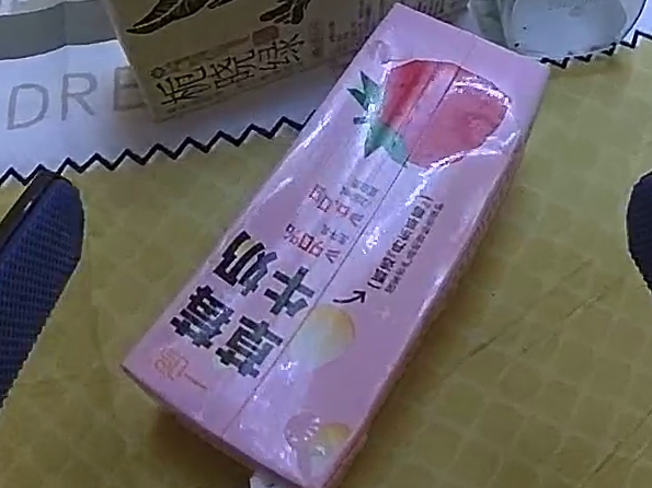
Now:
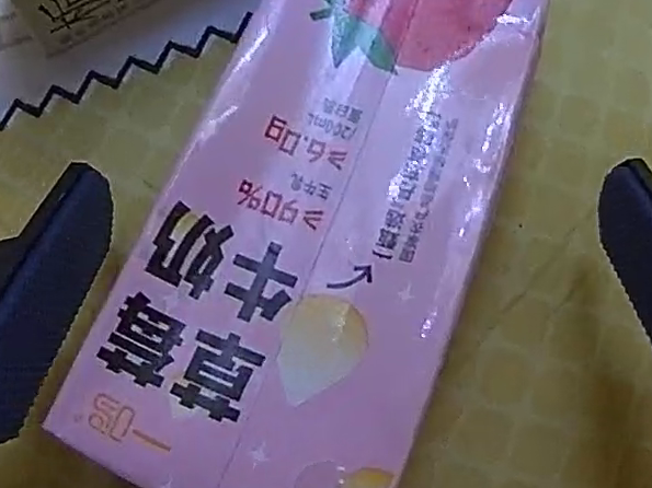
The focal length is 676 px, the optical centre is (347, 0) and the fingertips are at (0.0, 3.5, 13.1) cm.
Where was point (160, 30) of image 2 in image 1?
[246, 113]
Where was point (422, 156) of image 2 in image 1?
[414, 225]
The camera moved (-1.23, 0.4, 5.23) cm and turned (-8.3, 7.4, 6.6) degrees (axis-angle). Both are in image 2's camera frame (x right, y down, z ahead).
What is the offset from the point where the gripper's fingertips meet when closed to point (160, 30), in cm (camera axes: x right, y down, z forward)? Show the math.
Match in image 1: (246, 113)
Lens distortion: small
Corrected for the turn = (246, 113) rotated by (8.3, -7.4, -6.6) degrees = (165, 32)
Disparity in x = 165 − 160 = 5 px, too small to triangulate
Depth by eye ≈ 16.7 cm
Right of the camera ≈ -4.8 cm
Down from the camera ≈ 0.7 cm
From the fingertips = (right, down, depth) − fingertips = (-4.8, 0.7, 16.7) − (0.0, 3.5, 13.1) = (-4.8, -2.8, 3.6) cm
Would the fingertips close on that exact spot? no
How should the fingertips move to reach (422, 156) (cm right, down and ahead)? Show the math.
Match in image 1: (414, 225)
Lens distortion: small
Corrected for the turn = (414, 225) rotated by (8.3, -7.4, -6.6) degrees = (345, 116)
Disparity in x = 345 − 422 = -77 px
Pixels from centre = 345 − 347 = -2 px
Depth = (focal length × move right − pixels from centre × move ahead) / disparity = (676 × (-1.23) − (-2) × 5.23) / (-77) = (-831.48 − (-10.46)) / (-77) = -821.02 / (-77) = 10.7 cm
Right of the camera = (x − centre x) × depth / focal length = (422 − 347) × 10.7 / 676 = 1.2 cm
Down from the camera = (y − centre y) × depth / focal length = (156 − 0) × 10.7 / 676 = 2.5 cm
From the fingertips = (right, down, depth) − fingertips = (1.2, 2.5, 10.7) − (0.0, 3.5, 13.1) = (1.2, -1.0, -2.4) cm
Would the fingertips close on that exact spot? maybe
